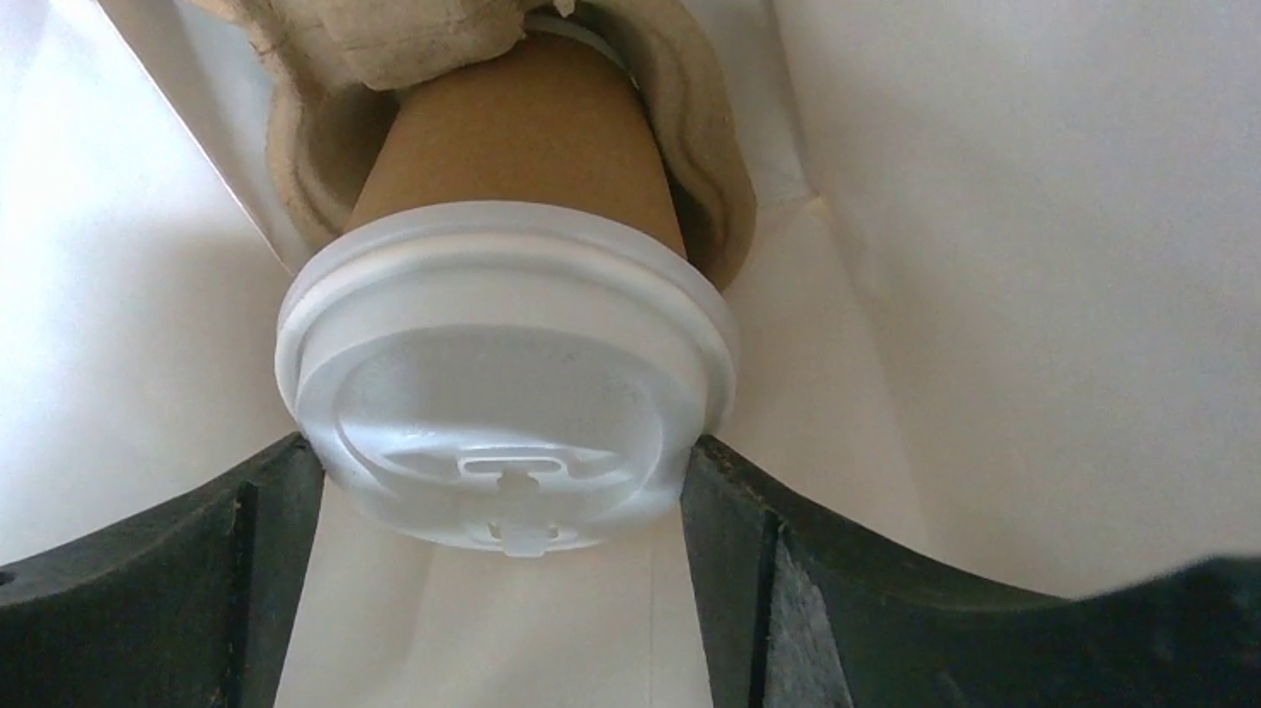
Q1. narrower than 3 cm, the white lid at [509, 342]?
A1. Nope.

